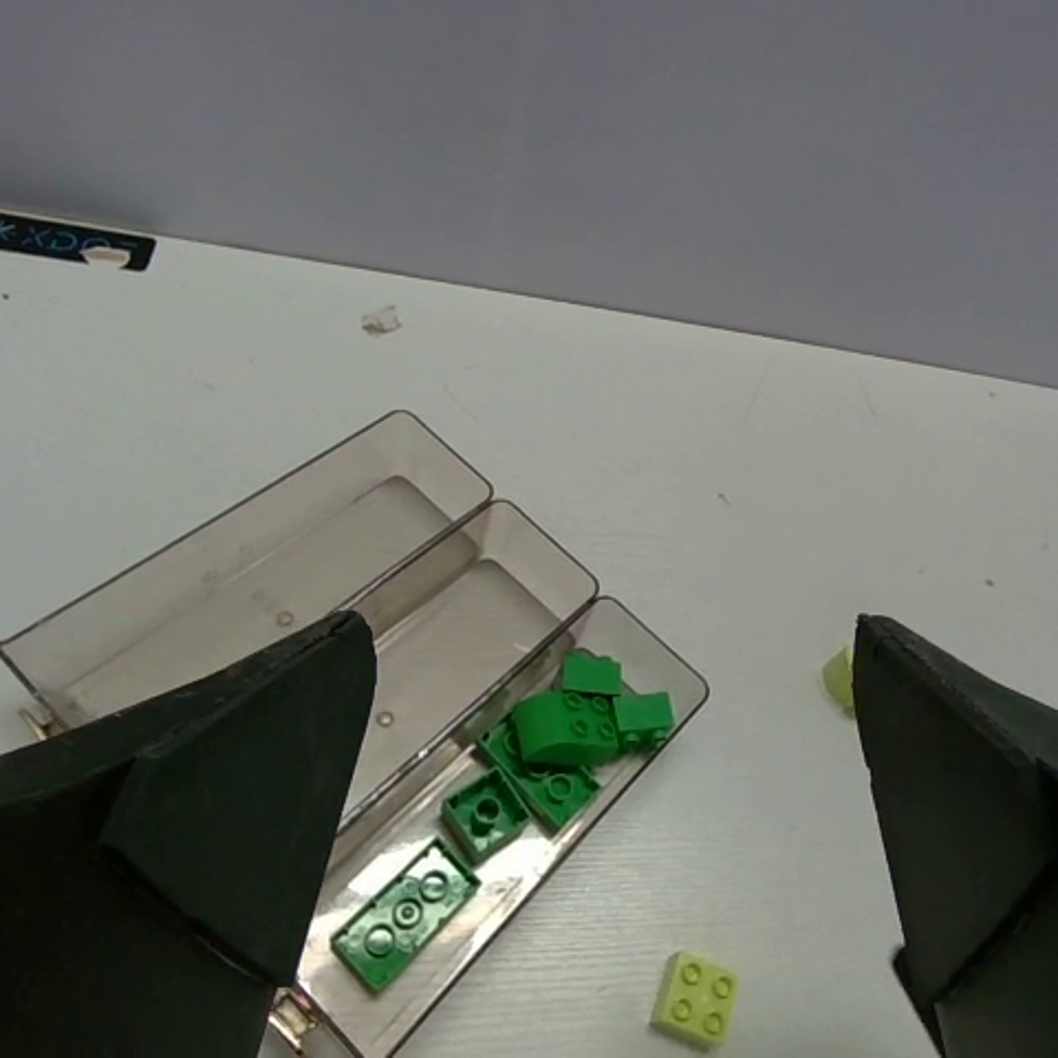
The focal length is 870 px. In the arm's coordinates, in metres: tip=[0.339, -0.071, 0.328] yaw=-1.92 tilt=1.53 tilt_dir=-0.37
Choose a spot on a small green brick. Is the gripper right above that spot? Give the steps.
Small green brick: at (693, 1008)
Going straight down, the gripper lands at: (424, 974)
Error right in the picture ~ 0.122 m
Error up in the picture ~ -0.011 m
Picture right, in the arm's axes = (cos(yaw), sin(yaw)) = (cos(-1.92), sin(-1.92)) = (-0.342, -0.940)
Picture up, in the arm's axes = (-sin(yaw), cos(yaw)) = (0.940, -0.342)
Move = error right * picture right + error up * picture up = 0.122 * (-0.342, -0.940) + (-0.011) * (0.940, -0.342) = (-0.052, -0.111) m
Goal = tip + move = (0.339, -0.071) + (-0.052, -0.111) = (0.287, -0.182) m
Distance to move = sqrt((-0.052)**2 + (-0.111)**2) = 0.123 m
Lined up (within 0.02 m)? 0.123 >= 0.02, so no
